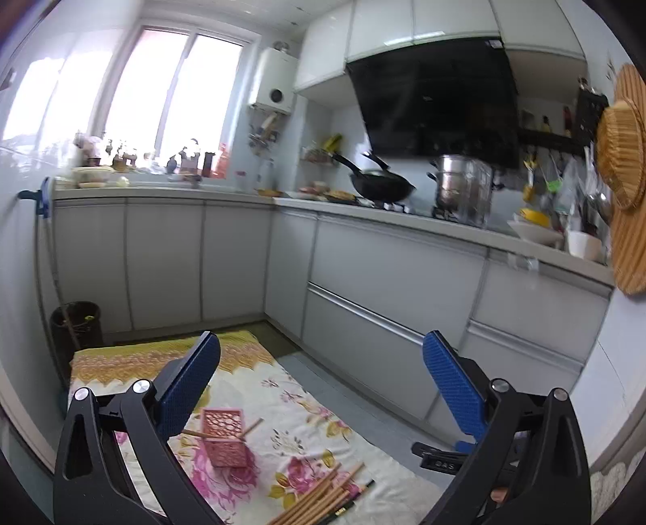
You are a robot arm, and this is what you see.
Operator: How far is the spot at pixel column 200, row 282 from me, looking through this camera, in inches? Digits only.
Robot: 46.8
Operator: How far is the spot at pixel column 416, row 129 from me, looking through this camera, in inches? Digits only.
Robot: 44.7
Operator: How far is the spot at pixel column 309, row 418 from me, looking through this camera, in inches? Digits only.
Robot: 19.1
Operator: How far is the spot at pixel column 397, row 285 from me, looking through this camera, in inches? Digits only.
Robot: 32.7
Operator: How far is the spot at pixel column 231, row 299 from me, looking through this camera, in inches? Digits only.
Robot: 53.0
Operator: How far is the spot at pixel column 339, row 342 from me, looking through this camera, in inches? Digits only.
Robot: 41.4
